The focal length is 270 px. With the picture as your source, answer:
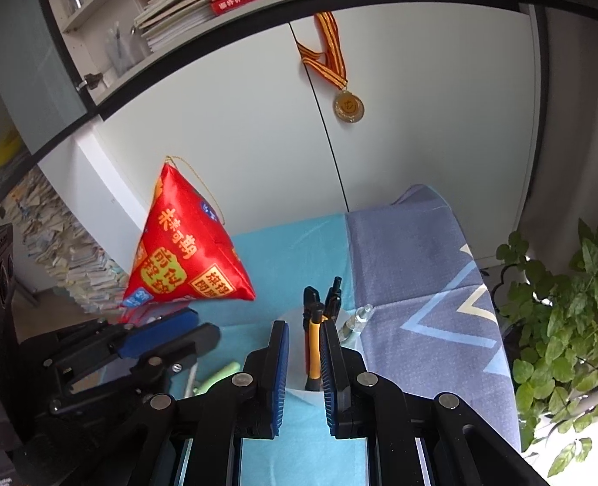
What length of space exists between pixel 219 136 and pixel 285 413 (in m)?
0.526

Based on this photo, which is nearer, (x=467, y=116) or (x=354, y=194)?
(x=467, y=116)

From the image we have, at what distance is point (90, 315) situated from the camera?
4.312ft

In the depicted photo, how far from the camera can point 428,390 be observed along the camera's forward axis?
0.206m

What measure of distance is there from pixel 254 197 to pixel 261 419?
24.14 inches

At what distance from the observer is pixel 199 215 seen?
1.075ft

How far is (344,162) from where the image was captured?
0.568 m

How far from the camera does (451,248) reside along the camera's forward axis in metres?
0.305

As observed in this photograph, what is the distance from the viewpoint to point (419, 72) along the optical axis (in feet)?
1.320

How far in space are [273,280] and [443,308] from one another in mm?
223

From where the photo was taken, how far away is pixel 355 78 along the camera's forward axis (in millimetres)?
431

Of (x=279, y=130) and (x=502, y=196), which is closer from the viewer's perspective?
(x=279, y=130)

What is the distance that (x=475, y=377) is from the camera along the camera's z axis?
19.4 centimetres

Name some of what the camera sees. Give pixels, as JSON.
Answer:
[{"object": "yellow pen", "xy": [314, 353]}, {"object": "small clear bottle", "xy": [356, 318]}, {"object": "green pen", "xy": [219, 375]}, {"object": "potted plant", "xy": [589, 331]}]

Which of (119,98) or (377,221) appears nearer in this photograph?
(377,221)

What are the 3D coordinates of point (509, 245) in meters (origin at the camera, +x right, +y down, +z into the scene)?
(0.433, -0.001, 0.429)

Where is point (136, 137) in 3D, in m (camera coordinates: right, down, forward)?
(-0.387, -0.258, 0.524)

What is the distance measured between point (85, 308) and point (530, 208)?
2.259 metres
